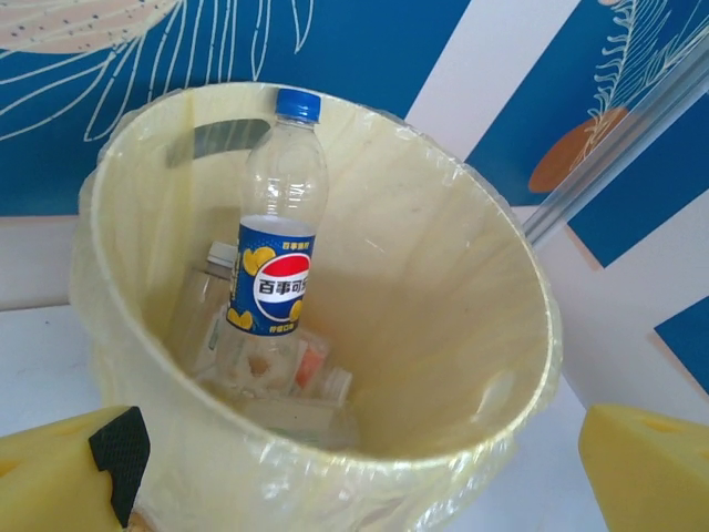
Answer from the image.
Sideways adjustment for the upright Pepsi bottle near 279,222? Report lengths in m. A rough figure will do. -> left by 0.06
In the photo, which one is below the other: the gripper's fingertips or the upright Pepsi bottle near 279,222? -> the gripper's fingertips
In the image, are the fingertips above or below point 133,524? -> above
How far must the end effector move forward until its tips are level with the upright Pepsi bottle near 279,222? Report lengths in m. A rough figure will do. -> 0.22
